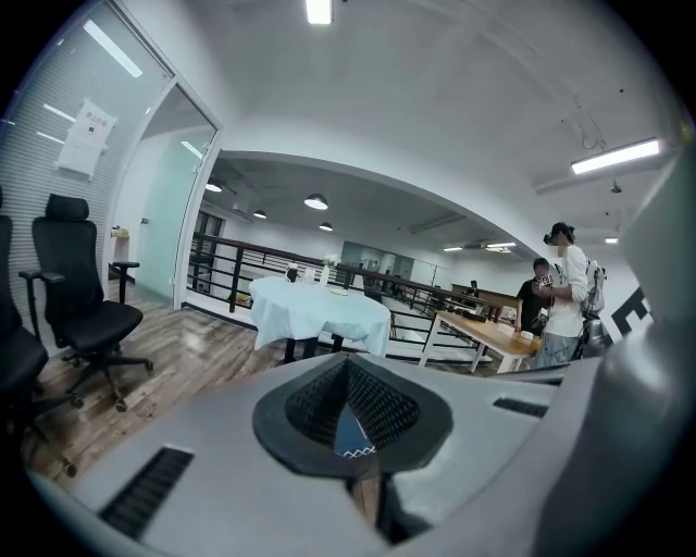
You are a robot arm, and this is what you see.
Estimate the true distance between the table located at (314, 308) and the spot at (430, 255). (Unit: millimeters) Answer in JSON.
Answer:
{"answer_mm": 6549}
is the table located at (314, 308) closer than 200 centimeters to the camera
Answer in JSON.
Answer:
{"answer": true}
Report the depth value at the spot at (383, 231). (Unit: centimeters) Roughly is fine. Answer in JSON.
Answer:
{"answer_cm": 608}
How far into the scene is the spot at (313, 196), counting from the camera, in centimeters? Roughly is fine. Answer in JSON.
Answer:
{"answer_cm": 326}
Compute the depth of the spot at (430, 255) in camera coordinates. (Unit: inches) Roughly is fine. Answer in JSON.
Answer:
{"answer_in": 245}
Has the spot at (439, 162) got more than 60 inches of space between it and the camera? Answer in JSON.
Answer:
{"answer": true}
